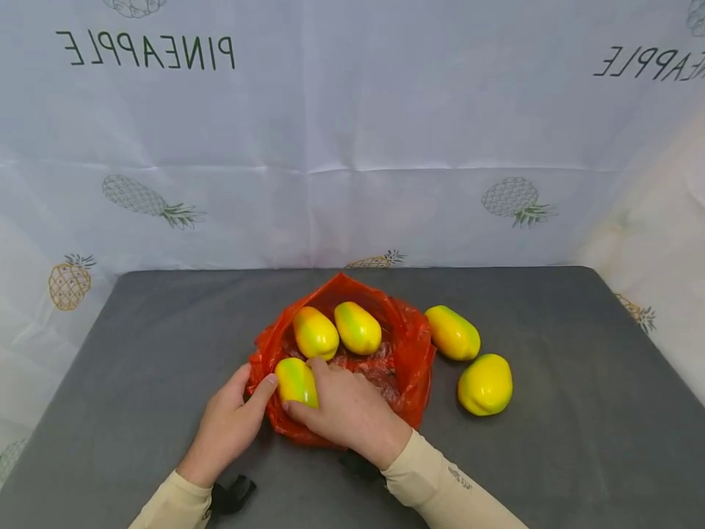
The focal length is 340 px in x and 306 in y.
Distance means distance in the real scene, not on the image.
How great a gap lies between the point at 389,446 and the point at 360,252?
408 millimetres

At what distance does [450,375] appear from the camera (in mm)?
559

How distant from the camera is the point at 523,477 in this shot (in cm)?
46.8

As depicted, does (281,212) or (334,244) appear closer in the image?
(281,212)

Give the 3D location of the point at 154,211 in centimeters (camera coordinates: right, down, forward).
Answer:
(-33.3, -9.9, 54.7)

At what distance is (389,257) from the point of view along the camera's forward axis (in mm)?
700

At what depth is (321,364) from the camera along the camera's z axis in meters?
0.46

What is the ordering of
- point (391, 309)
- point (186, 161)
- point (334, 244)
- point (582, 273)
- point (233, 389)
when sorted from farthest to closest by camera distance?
point (582, 273) > point (334, 244) > point (391, 309) > point (186, 161) > point (233, 389)

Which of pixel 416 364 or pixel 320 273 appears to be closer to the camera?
pixel 416 364

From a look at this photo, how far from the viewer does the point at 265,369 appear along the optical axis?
18.67 inches

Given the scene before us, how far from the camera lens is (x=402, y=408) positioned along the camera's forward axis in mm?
445

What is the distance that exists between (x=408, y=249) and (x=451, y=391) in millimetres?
299

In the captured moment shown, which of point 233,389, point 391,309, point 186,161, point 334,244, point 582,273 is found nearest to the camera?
point 233,389

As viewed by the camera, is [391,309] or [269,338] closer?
[269,338]

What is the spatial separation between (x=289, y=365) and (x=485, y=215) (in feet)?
1.46

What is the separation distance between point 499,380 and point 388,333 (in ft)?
0.59

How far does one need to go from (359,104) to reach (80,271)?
2.048 ft

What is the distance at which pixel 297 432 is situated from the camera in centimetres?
43.0

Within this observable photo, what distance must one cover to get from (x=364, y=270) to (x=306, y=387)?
1.108 ft

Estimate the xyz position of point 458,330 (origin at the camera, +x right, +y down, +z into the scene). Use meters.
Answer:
(0.171, 0.119, 0.557)

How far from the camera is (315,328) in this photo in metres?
0.54

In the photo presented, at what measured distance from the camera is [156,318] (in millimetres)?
596

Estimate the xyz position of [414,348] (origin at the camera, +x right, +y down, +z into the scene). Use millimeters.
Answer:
(93, 140, 514)
